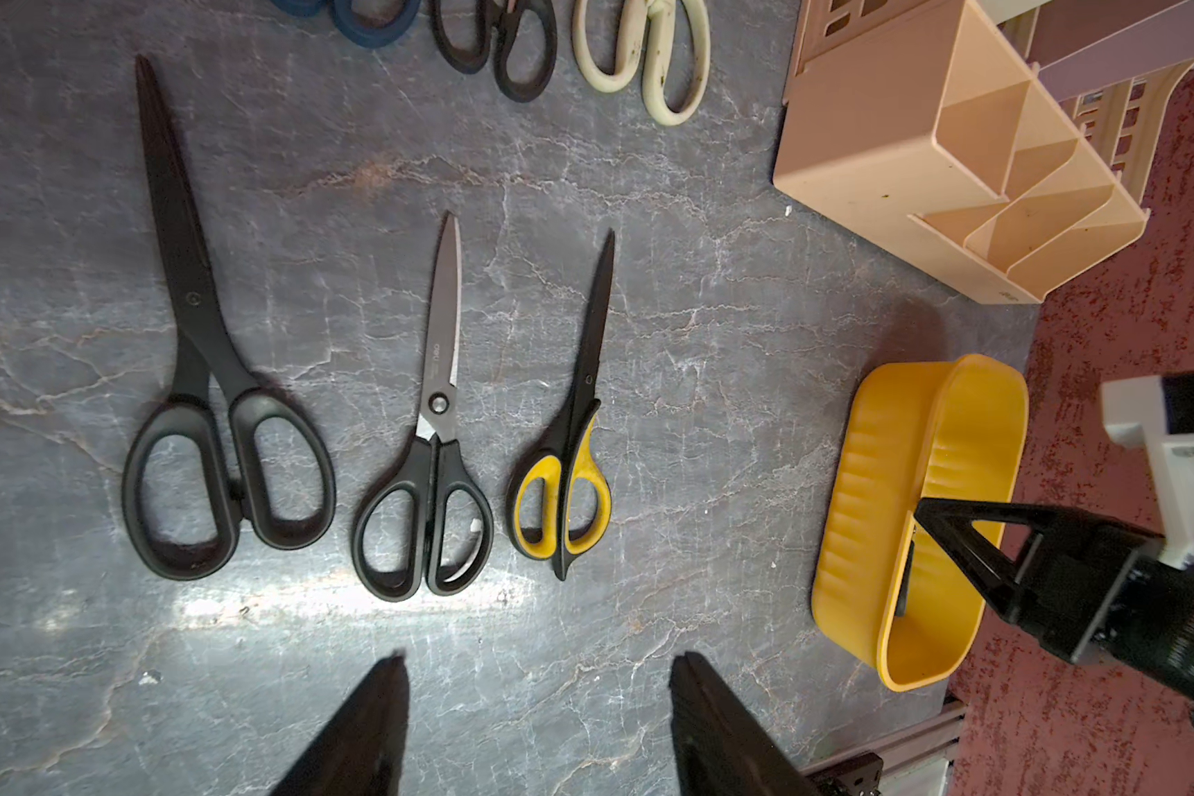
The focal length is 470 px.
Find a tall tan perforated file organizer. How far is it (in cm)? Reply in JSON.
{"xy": [930, 145], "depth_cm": 22.7}
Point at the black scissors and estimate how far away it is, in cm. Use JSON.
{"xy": [560, 460], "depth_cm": 25.2}
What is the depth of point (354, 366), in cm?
20.7
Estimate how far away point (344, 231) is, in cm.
19.8
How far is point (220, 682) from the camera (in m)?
0.20
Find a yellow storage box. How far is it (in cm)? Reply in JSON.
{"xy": [971, 394], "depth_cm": 39.3}
